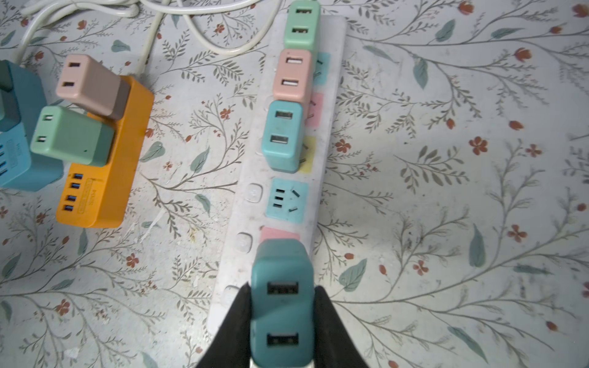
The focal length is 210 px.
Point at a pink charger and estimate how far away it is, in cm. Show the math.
Pixel: (292, 75)
Edges: (290, 101), (298, 49)
Apparent size = √((298 - 290)² + (101 - 49)²) = 53 px
Real size ≈ 4.0 cm
Depth = focal length × real size / apparent size = 210 × 4.0 / 53 = 15.8 cm
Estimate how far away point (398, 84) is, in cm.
22.2
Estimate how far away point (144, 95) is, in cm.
24.4
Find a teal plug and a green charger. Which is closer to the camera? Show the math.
Teal plug: at (282, 286), depth ≈ 8.1 cm
Green charger: at (300, 24), depth ≈ 16.2 cm
Compare the depths: 8.1 < 16.2
Closer to the camera: teal plug
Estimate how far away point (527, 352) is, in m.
0.165
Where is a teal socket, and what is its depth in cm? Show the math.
Pixel: (286, 199)
Edges: (283, 220), (291, 180)
Apparent size = √((291 - 283)² + (220 - 180)²) = 41 px
Real size ≈ 3.4 cm
Depth = focal length × real size / apparent size = 210 × 3.4 / 41 = 17.4 cm
